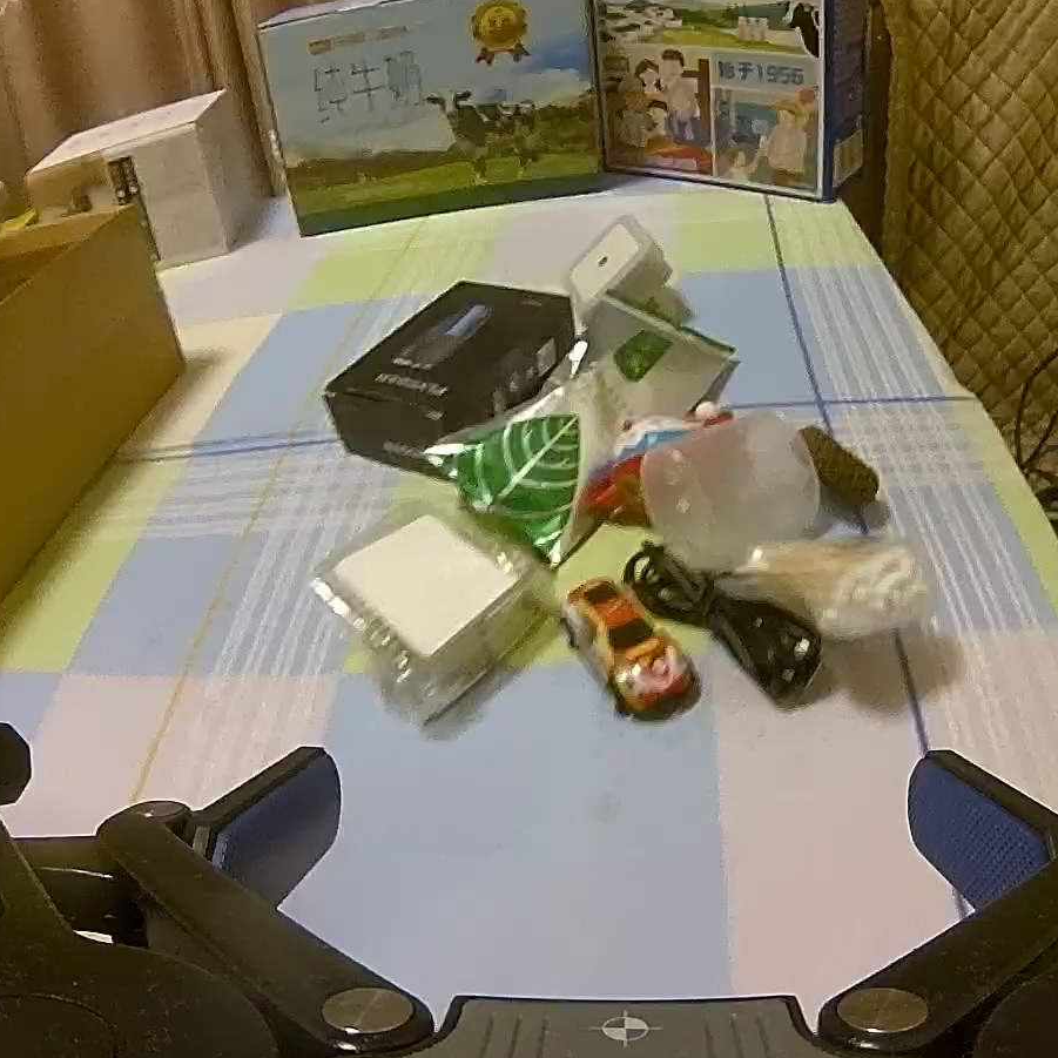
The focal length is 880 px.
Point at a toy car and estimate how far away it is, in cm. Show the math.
Pixel: (633, 648)
Opposite edges: (593, 672), (660, 629)
Size in the image = sqrt((660 - 593)^2 + (672 - 629)^2) = 80 px
Real size: about 3.0 cm
Depth = focal length * real size / size in the image = 880 * 3.0 / 80 = 33.0 cm
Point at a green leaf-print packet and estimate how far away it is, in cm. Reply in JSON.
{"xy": [533, 472], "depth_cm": 39.3}
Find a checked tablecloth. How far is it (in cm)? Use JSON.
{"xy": [249, 557], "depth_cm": 40.6}
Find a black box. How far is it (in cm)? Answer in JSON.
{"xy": [449, 368], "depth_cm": 43.8}
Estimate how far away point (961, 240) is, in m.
0.779
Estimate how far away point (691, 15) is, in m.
0.632
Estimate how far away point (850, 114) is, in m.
0.667
